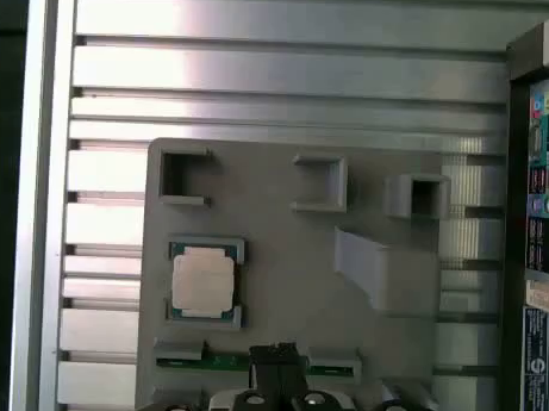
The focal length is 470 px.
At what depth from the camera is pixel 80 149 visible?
1.157 feet

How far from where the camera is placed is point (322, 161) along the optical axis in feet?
1.055

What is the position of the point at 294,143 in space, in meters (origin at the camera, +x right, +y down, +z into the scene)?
(0.015, -0.047, 0.358)

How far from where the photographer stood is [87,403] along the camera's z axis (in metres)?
0.353

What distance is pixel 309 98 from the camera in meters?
0.358

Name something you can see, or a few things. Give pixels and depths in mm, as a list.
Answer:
- cpu (203,281): 335 mm

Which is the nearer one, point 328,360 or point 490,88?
point 328,360

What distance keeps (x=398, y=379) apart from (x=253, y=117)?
22.2 centimetres

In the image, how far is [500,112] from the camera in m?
0.366

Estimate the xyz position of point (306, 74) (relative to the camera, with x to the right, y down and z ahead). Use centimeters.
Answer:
(2.4, -10.0, 35.7)

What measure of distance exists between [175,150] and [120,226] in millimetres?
84

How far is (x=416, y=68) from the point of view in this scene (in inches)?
14.21

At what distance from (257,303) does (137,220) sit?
0.357ft

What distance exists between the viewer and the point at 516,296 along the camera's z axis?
1.147 feet

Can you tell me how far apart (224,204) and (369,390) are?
17.3cm

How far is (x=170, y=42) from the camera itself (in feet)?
1.151

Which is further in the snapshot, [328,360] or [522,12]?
[522,12]

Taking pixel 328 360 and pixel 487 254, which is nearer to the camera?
pixel 328 360
